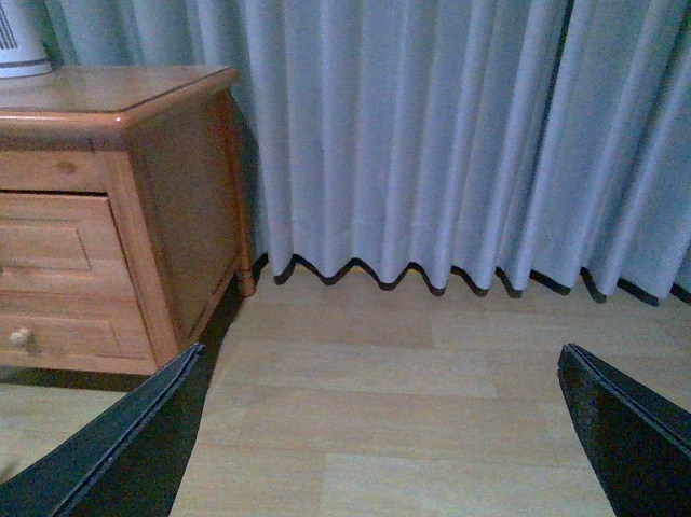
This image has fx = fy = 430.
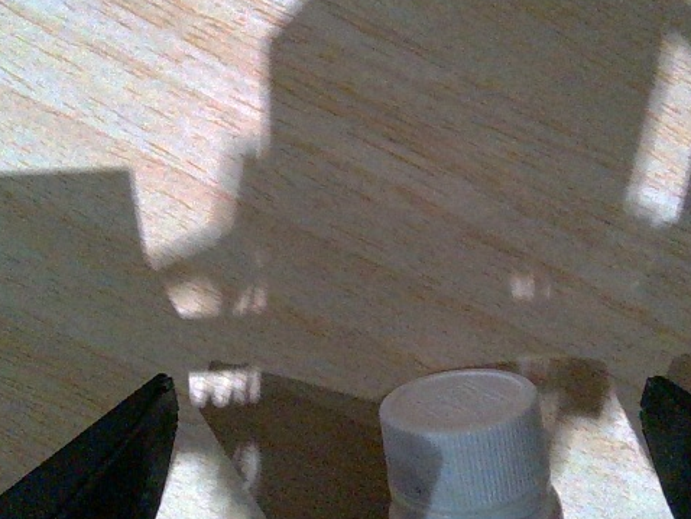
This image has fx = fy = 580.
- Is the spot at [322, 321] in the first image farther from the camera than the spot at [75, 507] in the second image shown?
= Yes.
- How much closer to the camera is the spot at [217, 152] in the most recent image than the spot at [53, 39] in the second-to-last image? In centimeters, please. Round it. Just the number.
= 70
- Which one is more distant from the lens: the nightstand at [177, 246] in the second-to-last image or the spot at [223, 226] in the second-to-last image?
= spot at [223, 226] in the second-to-last image
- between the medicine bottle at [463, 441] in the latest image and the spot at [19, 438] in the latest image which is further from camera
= spot at [19, 438] in the latest image
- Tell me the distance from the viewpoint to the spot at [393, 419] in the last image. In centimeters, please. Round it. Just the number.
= 10
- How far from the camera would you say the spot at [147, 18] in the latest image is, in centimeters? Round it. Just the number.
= 11
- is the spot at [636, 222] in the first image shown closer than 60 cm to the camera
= No.
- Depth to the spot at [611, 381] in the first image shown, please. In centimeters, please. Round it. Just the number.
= 8
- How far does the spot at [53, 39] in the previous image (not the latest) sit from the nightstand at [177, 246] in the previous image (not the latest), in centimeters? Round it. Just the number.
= 53
